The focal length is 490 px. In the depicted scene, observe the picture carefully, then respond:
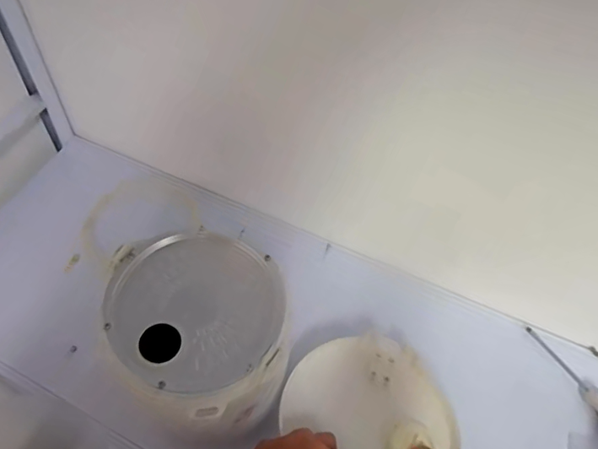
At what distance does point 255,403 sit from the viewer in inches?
20.41

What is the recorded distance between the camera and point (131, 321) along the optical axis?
48.6 centimetres

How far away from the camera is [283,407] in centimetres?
58.2

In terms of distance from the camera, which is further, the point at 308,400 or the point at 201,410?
the point at 308,400

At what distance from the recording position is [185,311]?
0.50m

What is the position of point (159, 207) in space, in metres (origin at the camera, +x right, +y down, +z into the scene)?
(-0.239, -0.029, 0.821)

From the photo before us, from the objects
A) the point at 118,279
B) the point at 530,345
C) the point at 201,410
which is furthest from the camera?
the point at 530,345

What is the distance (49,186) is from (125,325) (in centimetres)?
49.6

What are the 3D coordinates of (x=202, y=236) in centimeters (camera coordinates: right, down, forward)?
(-11.0, 1.4, 55.2)

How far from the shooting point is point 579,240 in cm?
72.8

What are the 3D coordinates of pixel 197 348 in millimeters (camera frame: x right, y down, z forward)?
(-101, 123, 478)

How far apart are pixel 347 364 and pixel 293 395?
83 millimetres

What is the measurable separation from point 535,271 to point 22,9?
846mm

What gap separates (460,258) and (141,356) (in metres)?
0.52

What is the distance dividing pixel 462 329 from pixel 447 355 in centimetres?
4.6

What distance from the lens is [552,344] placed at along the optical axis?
0.73 meters

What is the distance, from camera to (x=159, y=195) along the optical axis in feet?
2.70

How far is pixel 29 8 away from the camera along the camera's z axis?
694mm

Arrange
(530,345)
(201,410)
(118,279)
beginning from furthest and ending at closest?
1. (530,345)
2. (118,279)
3. (201,410)

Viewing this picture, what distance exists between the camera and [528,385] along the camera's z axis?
0.72m

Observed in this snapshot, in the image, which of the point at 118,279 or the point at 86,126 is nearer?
the point at 118,279

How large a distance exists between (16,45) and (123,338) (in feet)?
1.82
